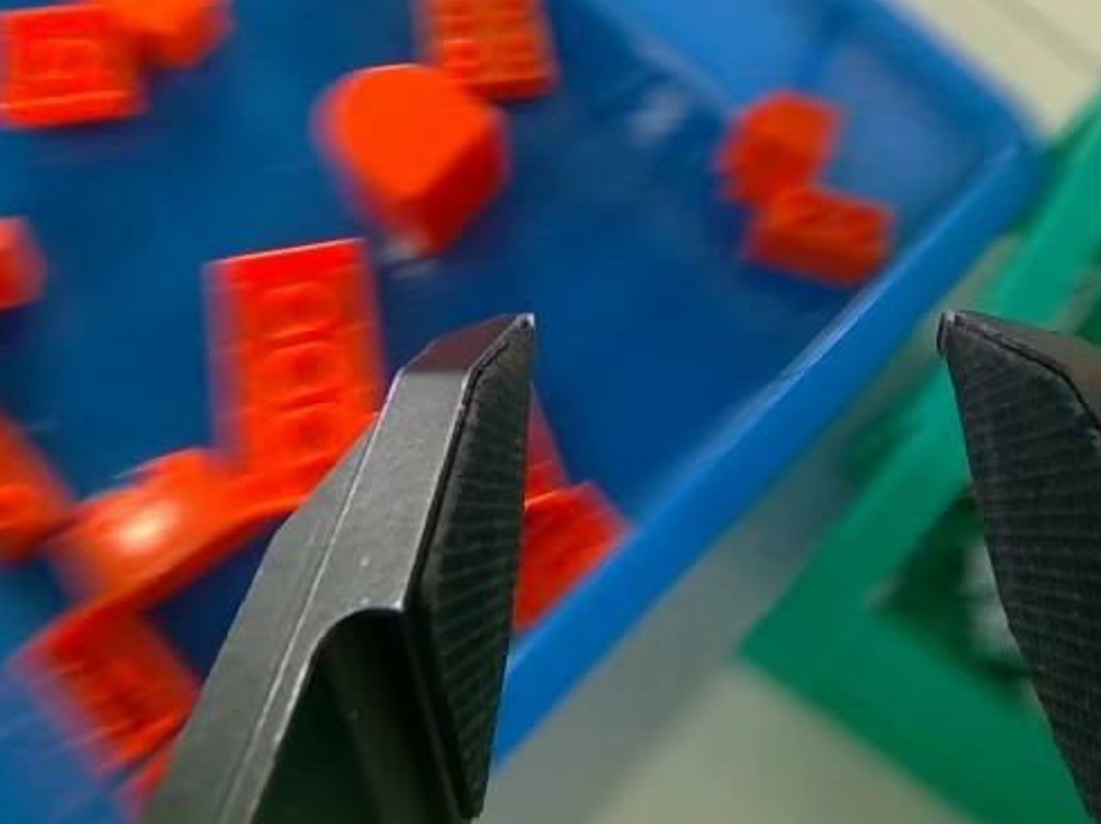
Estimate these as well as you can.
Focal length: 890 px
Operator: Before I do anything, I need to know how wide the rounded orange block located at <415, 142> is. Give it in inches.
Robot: 1.8 inches, roughly.
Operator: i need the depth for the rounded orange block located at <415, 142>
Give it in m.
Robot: The rounded orange block located at <415, 142> sits about 0.209 metres away.
